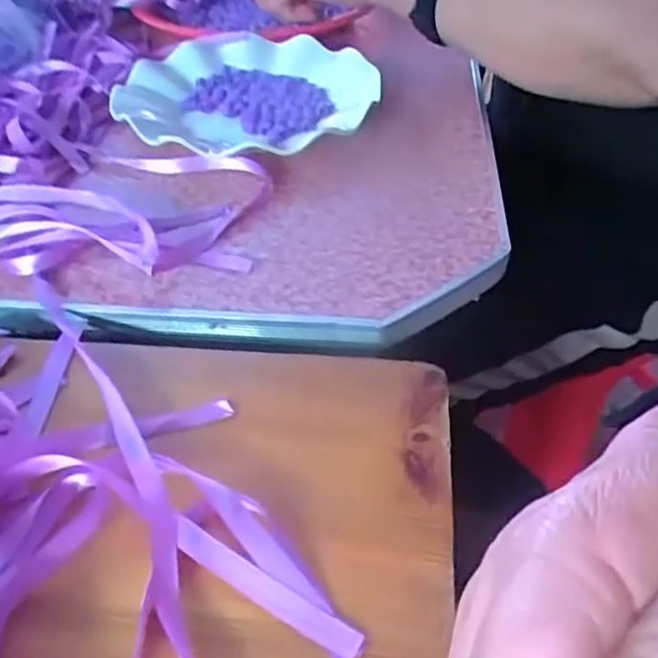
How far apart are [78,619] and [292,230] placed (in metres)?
0.24

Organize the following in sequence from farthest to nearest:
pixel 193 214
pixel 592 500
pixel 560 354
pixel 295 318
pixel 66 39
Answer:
1. pixel 560 354
2. pixel 66 39
3. pixel 193 214
4. pixel 295 318
5. pixel 592 500

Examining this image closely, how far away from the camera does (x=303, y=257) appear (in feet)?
1.28

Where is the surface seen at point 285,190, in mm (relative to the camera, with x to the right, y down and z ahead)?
(-28, -88, 444)

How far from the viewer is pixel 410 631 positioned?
23.6cm

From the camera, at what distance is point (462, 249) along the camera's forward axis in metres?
0.39

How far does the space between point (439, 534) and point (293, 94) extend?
1.205 ft

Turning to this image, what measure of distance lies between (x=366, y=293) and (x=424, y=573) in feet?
0.52

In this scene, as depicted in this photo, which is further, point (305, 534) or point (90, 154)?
point (90, 154)

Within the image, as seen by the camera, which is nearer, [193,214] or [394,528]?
[394,528]

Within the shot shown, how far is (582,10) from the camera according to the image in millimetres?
443

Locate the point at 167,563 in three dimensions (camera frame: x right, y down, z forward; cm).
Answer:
(-5.7, 8.2, 24.6)

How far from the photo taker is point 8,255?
0.38 m

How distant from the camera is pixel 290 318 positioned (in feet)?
1.15

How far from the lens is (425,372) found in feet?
1.05

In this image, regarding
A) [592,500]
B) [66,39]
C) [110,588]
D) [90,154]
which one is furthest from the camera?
[66,39]

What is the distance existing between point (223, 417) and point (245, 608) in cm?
8.7

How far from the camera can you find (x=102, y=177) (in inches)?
18.40

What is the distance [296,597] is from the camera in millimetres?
240

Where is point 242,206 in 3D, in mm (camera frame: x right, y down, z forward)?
(-53, -76, 431)

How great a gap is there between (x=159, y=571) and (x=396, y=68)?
470 mm

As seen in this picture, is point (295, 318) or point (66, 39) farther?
point (66, 39)

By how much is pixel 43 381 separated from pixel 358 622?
0.602 ft
